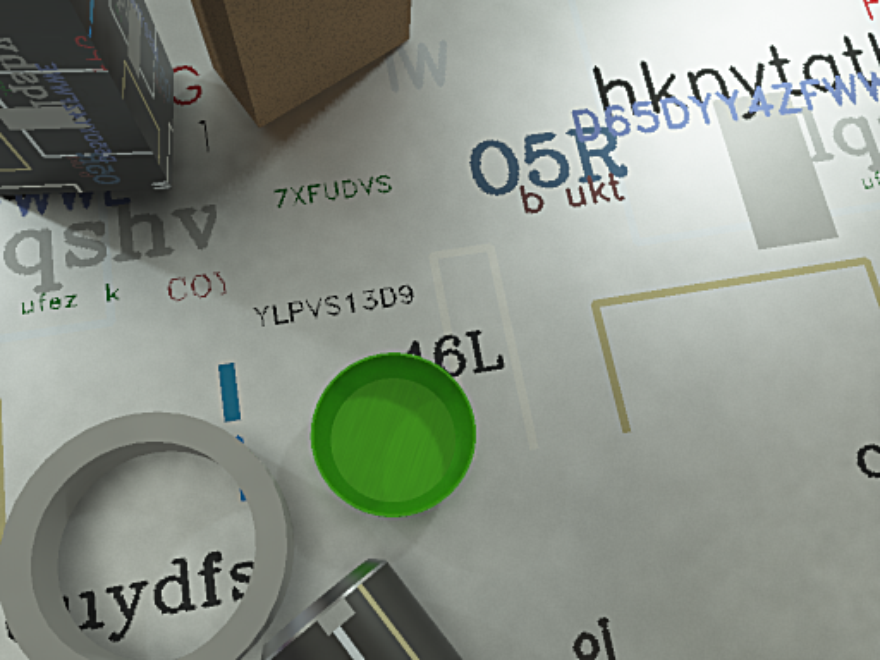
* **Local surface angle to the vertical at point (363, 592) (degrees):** 56
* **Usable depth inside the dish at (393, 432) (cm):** 1.5
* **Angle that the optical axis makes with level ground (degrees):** 73
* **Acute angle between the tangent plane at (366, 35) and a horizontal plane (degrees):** 90
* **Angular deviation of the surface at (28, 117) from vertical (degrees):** 0
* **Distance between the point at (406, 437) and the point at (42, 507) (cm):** 13.2
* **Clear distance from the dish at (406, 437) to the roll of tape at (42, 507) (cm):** 1.6
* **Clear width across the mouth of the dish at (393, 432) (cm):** 6.0
